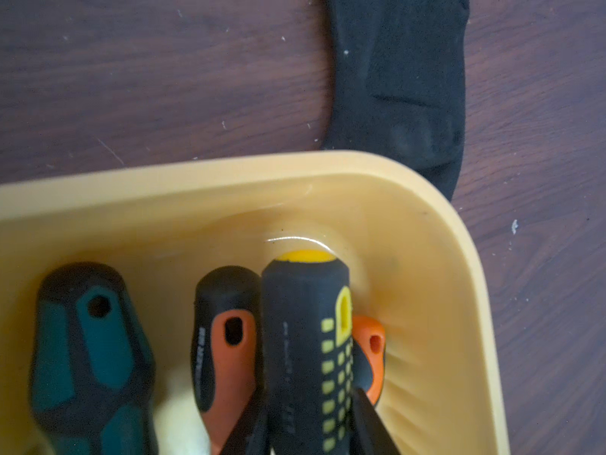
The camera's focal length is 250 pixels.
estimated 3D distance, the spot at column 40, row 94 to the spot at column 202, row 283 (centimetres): 9.1
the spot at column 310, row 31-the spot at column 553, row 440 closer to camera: spot at column 310, row 31
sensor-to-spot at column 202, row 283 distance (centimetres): 9.1
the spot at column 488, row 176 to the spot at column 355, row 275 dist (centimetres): 12.9
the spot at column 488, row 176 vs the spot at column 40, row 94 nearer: spot at column 40, row 94
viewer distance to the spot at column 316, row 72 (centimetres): 13.9
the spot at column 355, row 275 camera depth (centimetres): 13.2
